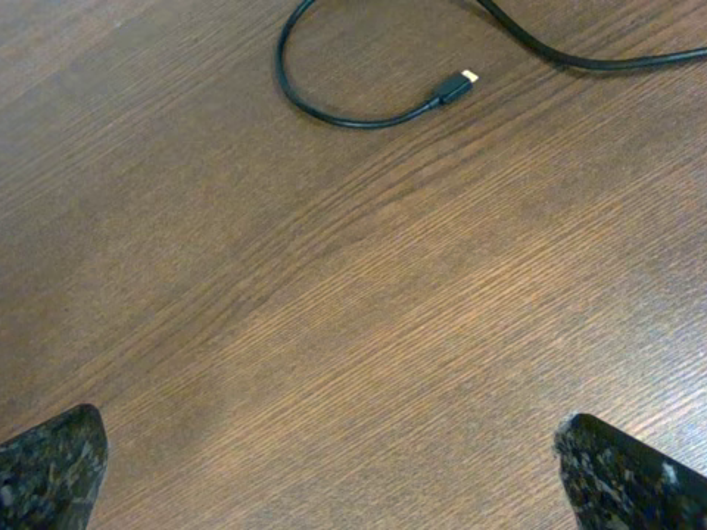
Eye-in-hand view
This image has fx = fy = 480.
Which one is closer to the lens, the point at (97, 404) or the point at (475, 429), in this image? The point at (475, 429), it seems.
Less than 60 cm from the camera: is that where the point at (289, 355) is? Yes
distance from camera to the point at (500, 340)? It's roughly 25.8 cm from the lens.
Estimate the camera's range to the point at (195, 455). Maybe 27.2 cm.
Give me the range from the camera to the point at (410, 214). That's 28.9 cm.
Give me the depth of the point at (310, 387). Around 27.1 cm.
